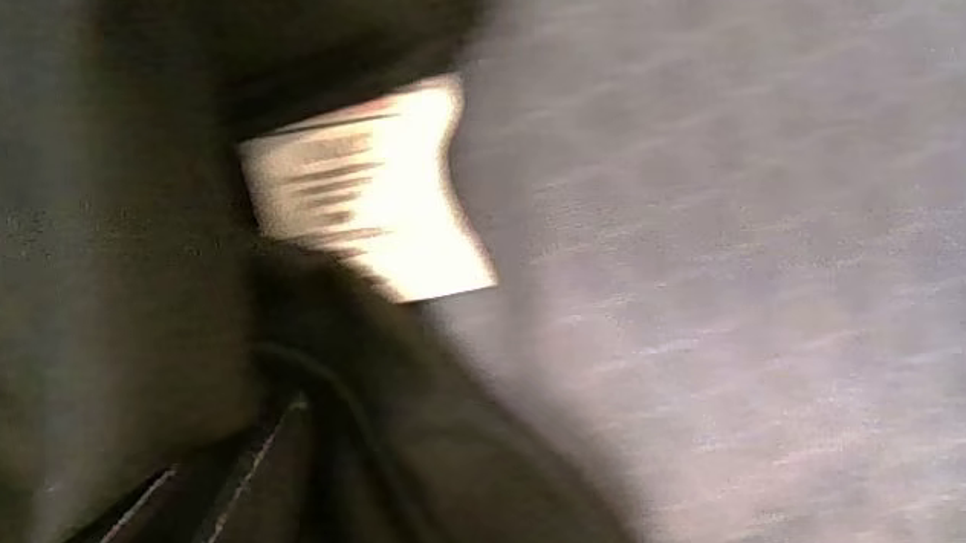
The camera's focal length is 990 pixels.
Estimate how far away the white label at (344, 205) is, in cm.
12.2
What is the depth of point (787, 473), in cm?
13.6
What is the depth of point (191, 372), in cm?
10.8
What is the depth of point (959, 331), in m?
0.128
